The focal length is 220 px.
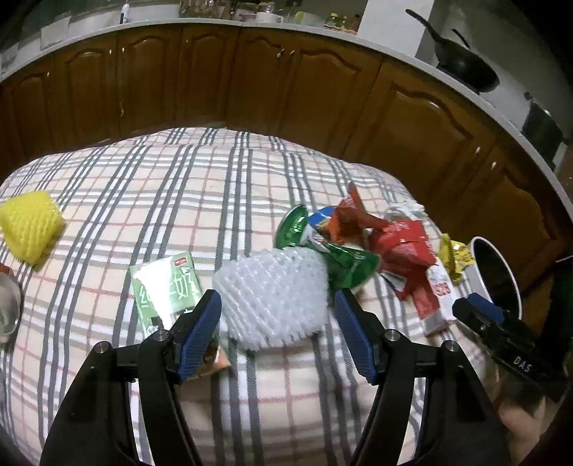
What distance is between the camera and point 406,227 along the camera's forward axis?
0.653 ft

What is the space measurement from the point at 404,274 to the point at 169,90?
1356 millimetres

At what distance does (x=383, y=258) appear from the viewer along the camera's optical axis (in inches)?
8.09

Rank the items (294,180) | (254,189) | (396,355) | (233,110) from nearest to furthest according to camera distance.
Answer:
(396,355) → (254,189) → (294,180) → (233,110)

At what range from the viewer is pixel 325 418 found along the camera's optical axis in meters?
0.117

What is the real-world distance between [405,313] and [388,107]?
0.699 metres

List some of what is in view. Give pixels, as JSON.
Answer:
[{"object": "white foam net", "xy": [274, 298]}]

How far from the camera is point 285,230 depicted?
16.0 cm

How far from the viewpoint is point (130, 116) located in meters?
0.897

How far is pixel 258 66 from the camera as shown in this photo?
931 mm

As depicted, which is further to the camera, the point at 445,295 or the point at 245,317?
the point at 445,295

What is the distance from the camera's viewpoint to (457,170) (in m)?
0.493

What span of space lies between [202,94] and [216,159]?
3.863ft

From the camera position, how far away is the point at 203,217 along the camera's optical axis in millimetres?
212

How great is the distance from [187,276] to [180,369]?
0.274 ft

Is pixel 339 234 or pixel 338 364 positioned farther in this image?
pixel 339 234

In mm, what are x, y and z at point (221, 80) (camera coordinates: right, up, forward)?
(-336, 960, 1100)

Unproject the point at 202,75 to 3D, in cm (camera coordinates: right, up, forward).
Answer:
(-43.2, 93.6, 100.0)
